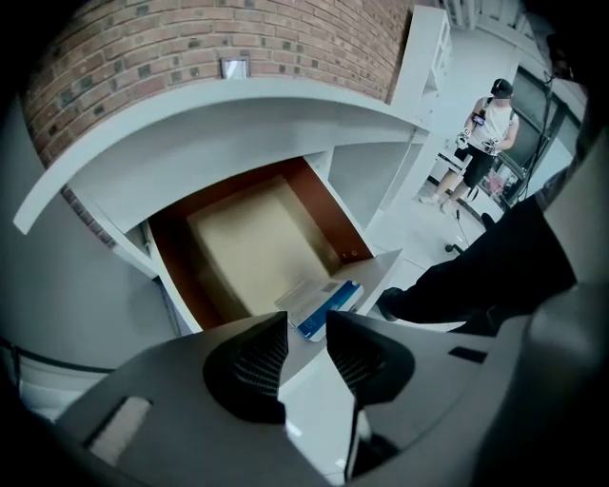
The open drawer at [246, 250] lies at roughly 27.8 cm from the camera.
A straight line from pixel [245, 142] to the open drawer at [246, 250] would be 20.2 cm long.
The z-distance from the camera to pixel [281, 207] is 32.6 cm.
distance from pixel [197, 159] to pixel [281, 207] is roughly 22.5 cm
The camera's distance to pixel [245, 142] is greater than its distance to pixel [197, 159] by 2.2 cm.
